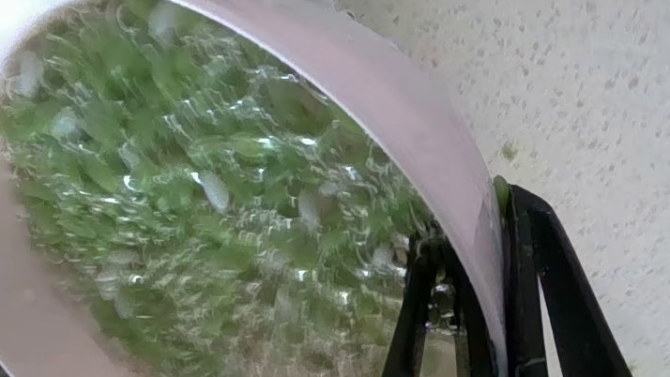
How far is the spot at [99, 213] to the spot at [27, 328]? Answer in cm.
3.8 cm
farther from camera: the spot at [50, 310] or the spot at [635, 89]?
the spot at [635, 89]
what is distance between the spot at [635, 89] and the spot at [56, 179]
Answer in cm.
28.6 cm
